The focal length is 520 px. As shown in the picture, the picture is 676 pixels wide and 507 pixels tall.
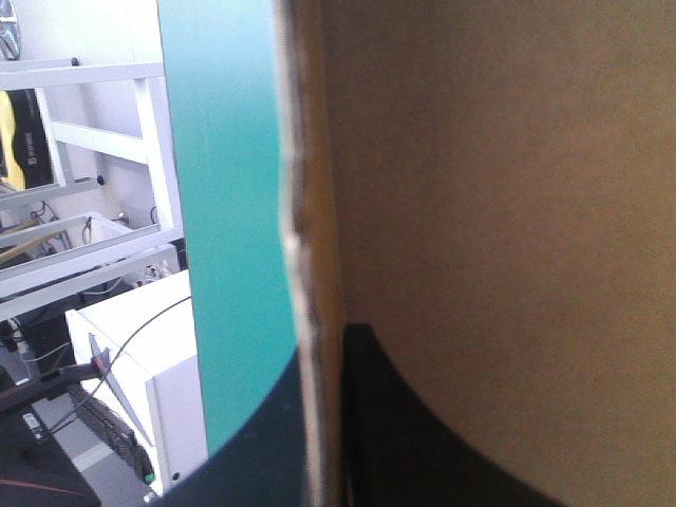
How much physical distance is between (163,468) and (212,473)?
139.5 centimetres

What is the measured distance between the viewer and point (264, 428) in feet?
0.252

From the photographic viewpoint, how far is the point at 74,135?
1822 mm

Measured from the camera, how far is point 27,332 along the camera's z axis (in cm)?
331.3

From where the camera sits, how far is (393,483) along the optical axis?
0.062m

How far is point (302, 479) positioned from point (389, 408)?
0.074 ft

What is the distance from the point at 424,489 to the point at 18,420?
2124 mm

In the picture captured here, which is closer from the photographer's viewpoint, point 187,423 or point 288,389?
point 288,389

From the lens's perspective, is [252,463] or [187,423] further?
[187,423]

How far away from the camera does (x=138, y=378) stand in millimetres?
1189

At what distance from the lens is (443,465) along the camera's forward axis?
0.066 m

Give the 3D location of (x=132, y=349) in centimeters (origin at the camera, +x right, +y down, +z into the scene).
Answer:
(-47.2, 28.6, 123.6)

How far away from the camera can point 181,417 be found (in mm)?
1260

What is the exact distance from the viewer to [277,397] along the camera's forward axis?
0.086 m

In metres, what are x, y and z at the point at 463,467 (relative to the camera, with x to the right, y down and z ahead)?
(0.016, 0.030, 0.066)

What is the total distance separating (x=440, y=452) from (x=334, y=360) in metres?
0.035
